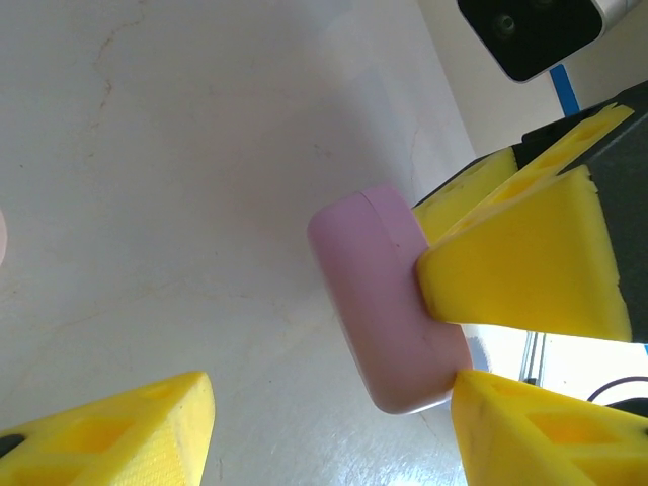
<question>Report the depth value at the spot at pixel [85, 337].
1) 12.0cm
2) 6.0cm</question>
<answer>1) 12.0cm</answer>
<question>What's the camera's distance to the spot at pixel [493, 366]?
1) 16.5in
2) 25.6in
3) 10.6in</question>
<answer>1) 16.5in</answer>
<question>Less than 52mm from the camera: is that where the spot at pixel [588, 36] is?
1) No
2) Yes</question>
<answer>1) No</answer>
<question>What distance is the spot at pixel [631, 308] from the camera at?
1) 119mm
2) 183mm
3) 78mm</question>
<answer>3) 78mm</answer>
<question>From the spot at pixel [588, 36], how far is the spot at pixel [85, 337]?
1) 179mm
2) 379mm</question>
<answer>1) 179mm</answer>
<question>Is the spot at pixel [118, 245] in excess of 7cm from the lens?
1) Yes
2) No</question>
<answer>1) Yes</answer>
